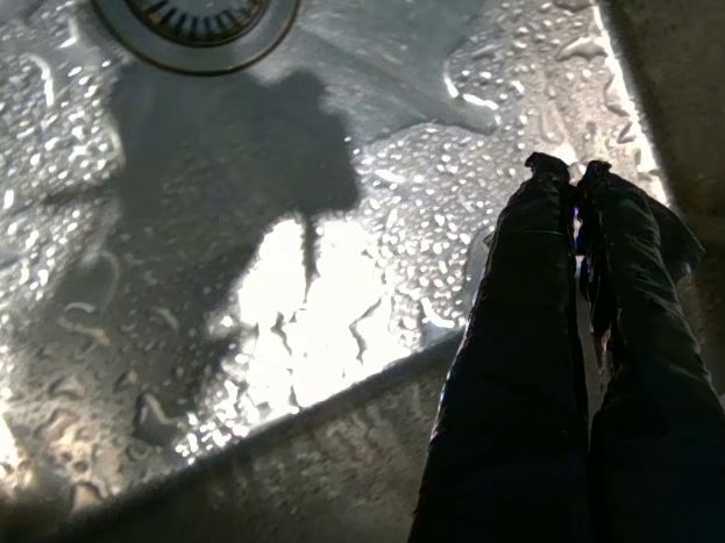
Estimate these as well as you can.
### Checking: how far is the wet sink at pixel x=97, y=208 from my camera right now in metres?
Roughly 0.456 meters.

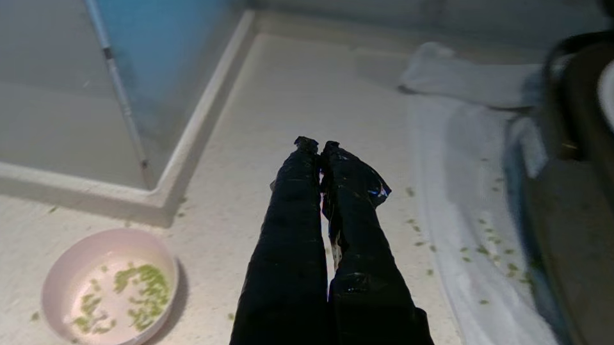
### Checking: how far is the spot at pixel x=413, y=80 from my camera right now in metres?
Roughly 0.638 meters.

